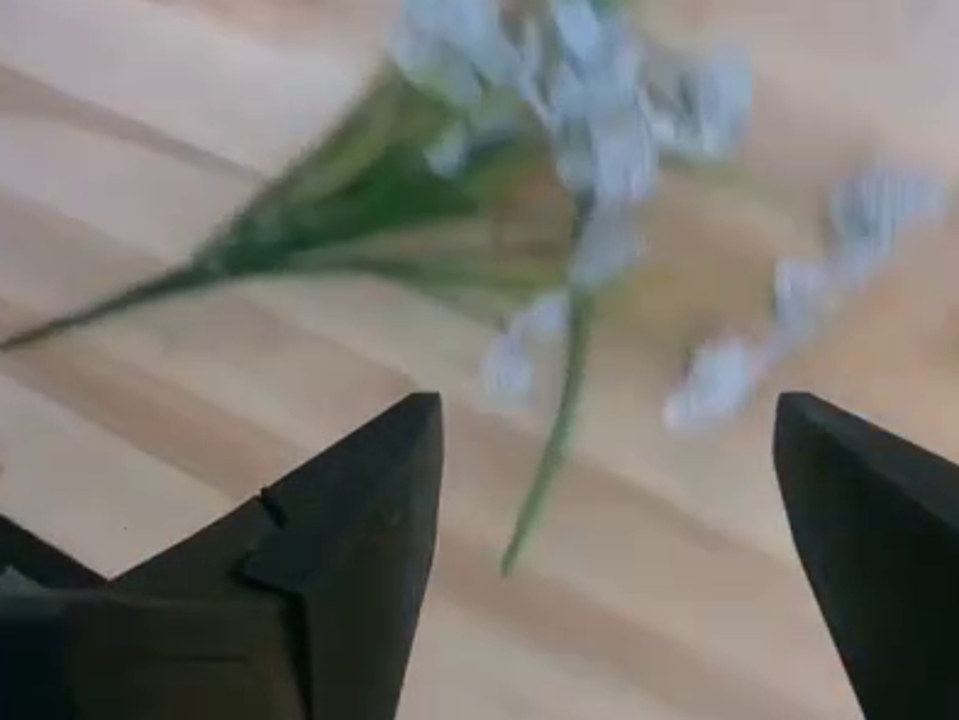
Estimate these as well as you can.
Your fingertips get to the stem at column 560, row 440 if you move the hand 0.9 cm left, 8.3 cm down and 13.6 cm forward.
